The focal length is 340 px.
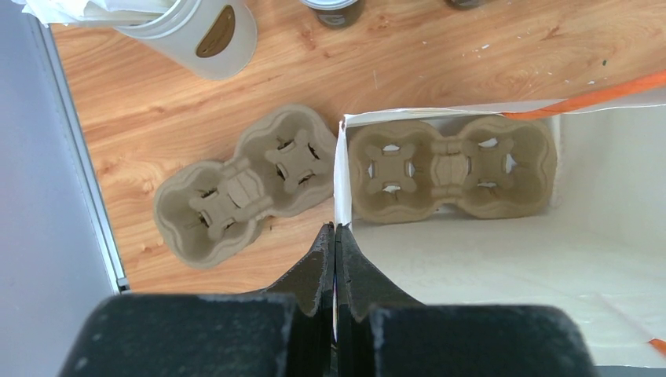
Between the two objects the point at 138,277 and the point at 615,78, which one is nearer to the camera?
the point at 615,78

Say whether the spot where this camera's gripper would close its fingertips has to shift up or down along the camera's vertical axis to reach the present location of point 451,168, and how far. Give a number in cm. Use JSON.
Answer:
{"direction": "up", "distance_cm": 4.0}

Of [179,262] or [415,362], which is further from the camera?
[179,262]

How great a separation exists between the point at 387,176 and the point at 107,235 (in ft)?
1.31

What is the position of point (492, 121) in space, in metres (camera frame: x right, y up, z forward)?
(0.144, 0.066, 0.319)

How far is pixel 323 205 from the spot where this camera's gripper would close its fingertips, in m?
0.27

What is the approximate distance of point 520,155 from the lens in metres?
0.33

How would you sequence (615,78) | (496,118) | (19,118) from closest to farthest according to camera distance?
(496,118) < (615,78) < (19,118)

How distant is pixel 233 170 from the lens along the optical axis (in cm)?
36.2

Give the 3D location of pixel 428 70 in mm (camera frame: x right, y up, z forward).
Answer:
(105, 144, 400)

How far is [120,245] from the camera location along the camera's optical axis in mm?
452

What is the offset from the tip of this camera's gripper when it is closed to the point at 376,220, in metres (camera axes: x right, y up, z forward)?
(0.039, -0.011, 0.193)

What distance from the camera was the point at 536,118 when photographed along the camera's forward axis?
0.33 metres

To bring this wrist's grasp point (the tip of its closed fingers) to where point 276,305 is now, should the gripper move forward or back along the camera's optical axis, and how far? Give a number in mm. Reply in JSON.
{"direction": "back", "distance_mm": 115}

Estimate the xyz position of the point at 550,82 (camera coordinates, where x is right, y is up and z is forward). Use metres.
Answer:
(0.243, 0.126, 0.387)

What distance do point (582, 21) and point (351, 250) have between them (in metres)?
0.44

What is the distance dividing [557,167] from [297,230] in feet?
0.96

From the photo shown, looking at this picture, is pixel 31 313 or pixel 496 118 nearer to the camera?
pixel 496 118

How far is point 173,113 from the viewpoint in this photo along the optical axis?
0.43 m

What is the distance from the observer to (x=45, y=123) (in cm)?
47.2

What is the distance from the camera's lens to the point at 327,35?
1.342ft

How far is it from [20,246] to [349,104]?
43.1cm

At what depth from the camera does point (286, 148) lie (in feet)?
1.27

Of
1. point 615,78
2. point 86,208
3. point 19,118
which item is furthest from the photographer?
point 86,208

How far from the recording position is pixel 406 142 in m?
0.33

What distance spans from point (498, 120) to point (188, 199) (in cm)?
34.3

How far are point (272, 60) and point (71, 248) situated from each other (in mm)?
378
